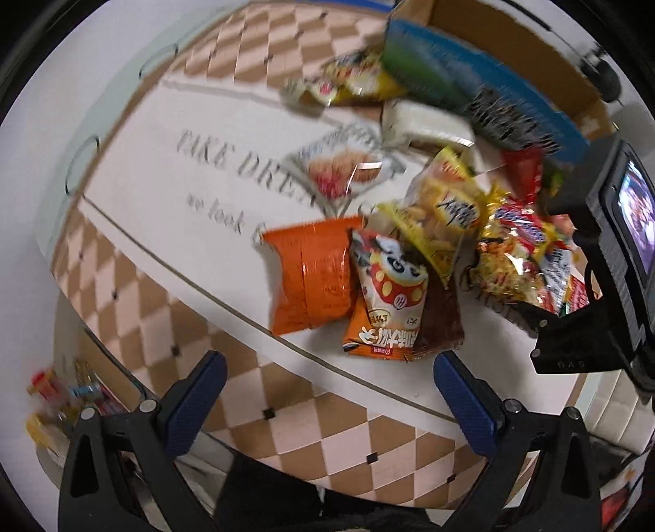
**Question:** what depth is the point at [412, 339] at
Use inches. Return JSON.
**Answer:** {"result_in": 7.9}

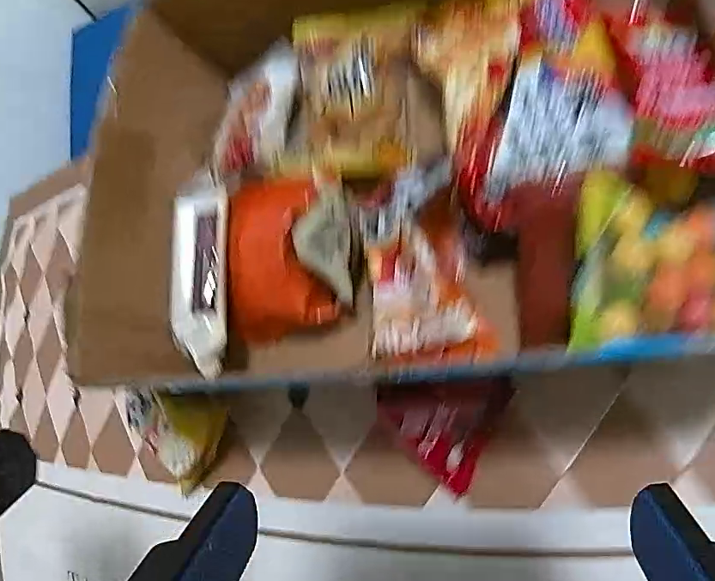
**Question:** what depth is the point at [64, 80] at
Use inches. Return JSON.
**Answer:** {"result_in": 34.9}

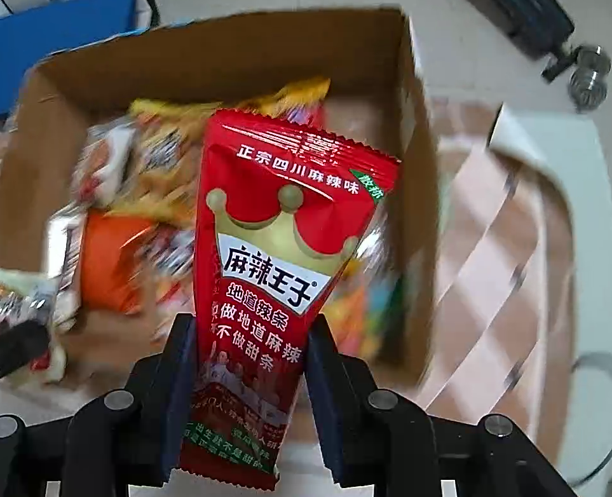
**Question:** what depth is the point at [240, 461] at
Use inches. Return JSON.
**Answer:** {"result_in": 4.4}

